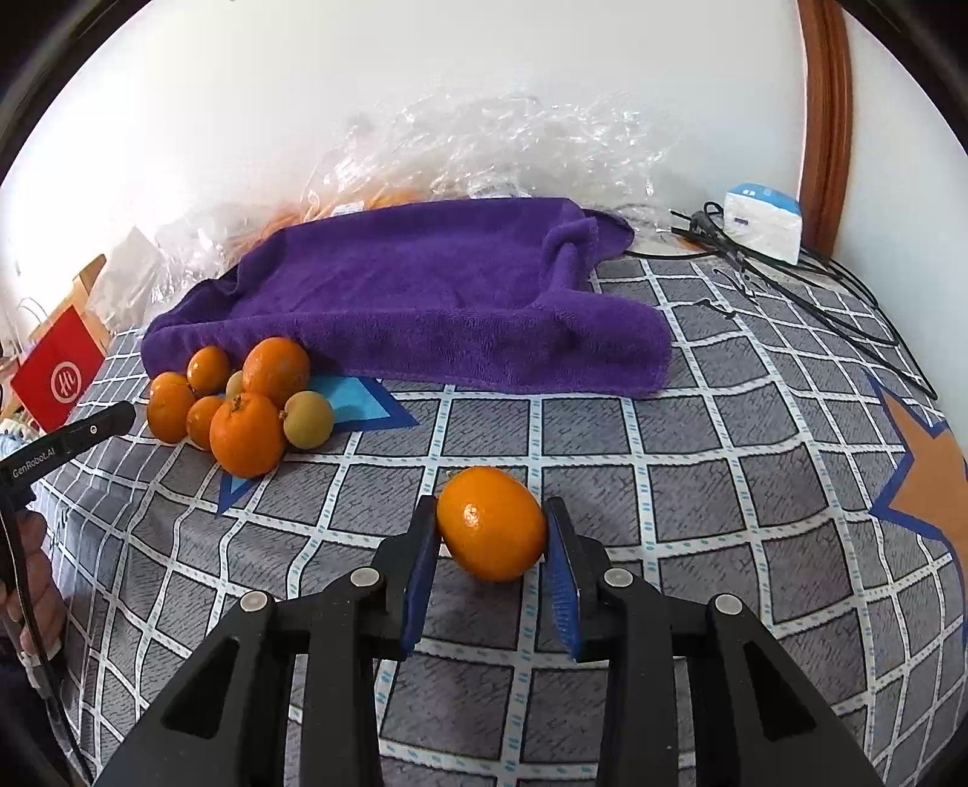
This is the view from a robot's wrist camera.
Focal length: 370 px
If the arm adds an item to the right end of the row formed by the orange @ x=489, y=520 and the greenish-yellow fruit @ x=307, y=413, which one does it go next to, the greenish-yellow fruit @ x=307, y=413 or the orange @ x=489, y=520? the orange
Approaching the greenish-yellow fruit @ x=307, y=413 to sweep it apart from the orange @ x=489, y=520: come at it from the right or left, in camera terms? right
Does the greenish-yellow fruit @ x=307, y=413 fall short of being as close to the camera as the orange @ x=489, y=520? yes
